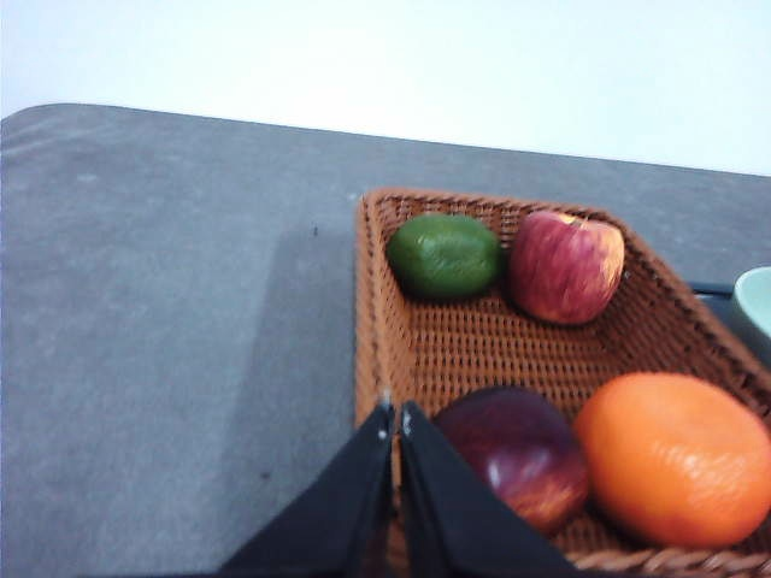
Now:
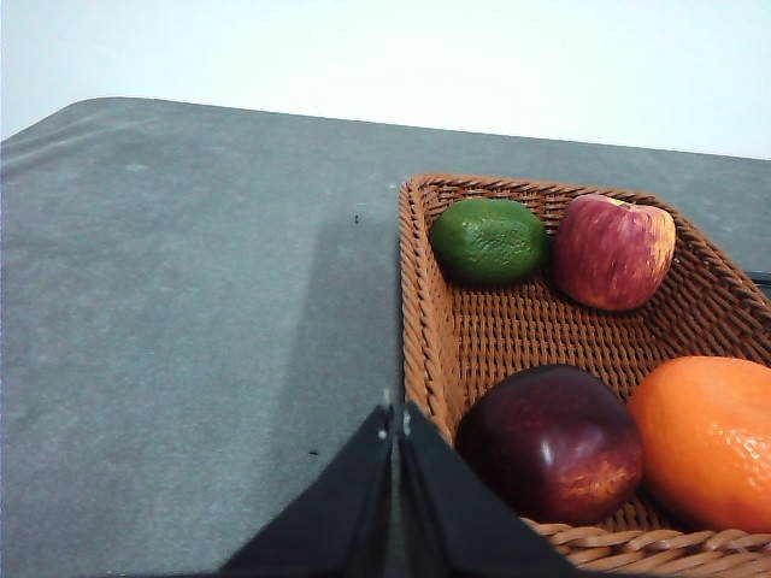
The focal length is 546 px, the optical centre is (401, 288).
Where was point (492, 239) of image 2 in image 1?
[447, 255]
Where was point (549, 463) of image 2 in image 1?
[497, 485]
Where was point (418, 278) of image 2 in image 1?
[372, 298]
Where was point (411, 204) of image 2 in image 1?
[367, 220]
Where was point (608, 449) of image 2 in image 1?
[554, 470]
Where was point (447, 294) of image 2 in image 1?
[404, 310]
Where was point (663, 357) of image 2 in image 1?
[613, 370]
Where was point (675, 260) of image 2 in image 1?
[625, 274]
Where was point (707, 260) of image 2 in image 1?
[655, 276]
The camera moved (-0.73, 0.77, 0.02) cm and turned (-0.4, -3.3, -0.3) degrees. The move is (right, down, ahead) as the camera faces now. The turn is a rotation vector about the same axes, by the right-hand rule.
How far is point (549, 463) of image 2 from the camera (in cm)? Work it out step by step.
In image 1: (497, 485)
Lens distortion: small
With the camera's turn undone = (497, 485) rotated by (0.4, 3.3, 0.3) degrees = (528, 484)
Disparity in x = 528 − 549 = -21 px
Pixels from centre = 528 − 401 = 127 px
Depth = (focal length × move right − pixels from centre × move ahead) ÷ disparity = (546 × (-0.73) − 127 × 0.02) ÷ (-21) = (-398.58 − 2.54) ÷ (-21) = -401.12 ÷ (-21) = 19.1 cm
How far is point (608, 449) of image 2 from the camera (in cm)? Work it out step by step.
In image 1: (554, 470)
Lens distortion: small
With the camera's turn undone = (554, 470) rotated by (0.4, 3.3, 0.3) degrees = (587, 470)
Disparity in x = 587 − 608 = -21 px
Pixels from centre = 587 − 401 = 186 px
Depth = (focal length × move right − pixels from centre × move ahead) ÷ disparity = (546 × (-0.73) − 186 × 0.02) ÷ (-21) = (-398.58 − 3.72) ÷ (-21) = -402.3 ÷ (-21) = 19.2 cm
